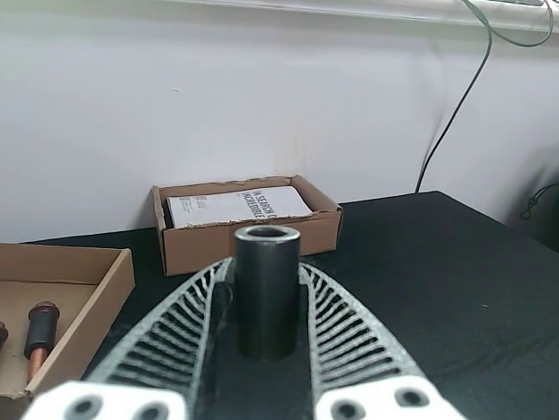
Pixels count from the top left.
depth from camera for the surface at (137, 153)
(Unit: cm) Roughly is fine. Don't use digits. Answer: forty-six centimetres
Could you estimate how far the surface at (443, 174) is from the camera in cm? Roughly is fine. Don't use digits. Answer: sixty-five centimetres
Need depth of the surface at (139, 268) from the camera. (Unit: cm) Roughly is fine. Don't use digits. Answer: forty-one centimetres
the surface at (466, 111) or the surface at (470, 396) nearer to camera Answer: the surface at (470, 396)
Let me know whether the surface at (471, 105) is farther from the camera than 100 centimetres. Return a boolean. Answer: false
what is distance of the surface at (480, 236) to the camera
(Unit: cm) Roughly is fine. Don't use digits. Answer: fifty centimetres
